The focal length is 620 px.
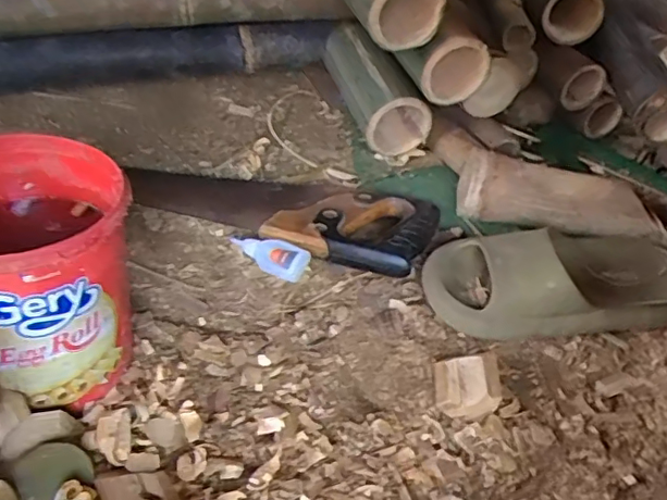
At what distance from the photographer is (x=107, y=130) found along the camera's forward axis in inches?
27.64

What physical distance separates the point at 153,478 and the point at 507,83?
22.76 inches

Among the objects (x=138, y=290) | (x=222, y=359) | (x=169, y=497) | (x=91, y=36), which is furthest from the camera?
(x=91, y=36)

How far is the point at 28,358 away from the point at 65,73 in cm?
44.0

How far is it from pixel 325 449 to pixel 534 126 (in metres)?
0.555

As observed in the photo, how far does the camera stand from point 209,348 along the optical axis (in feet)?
1.586

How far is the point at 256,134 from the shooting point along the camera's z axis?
0.756 metres

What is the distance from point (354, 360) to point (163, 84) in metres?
0.464

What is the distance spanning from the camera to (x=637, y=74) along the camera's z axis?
2.427ft

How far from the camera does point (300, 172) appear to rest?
27.50 inches

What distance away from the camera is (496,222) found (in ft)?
2.049

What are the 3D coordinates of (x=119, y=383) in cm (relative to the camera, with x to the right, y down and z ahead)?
(-16.2, 10.1, 45.8)

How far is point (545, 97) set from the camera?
81.5 centimetres

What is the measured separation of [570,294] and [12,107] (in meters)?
0.642

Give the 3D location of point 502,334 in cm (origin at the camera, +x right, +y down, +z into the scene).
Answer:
(14.1, 7.1, 53.2)

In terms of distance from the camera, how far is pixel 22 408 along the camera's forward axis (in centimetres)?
39.8

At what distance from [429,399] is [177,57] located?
0.505m

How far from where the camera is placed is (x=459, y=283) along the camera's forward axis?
22.04 inches

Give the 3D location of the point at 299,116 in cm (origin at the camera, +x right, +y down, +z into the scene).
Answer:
(-4.3, -17.0, 78.6)

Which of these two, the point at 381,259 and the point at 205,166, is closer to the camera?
the point at 381,259

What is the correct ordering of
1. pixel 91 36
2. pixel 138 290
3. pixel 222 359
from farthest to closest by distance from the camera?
pixel 91 36 → pixel 138 290 → pixel 222 359

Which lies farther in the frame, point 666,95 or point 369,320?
point 666,95

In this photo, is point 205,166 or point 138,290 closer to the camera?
point 138,290
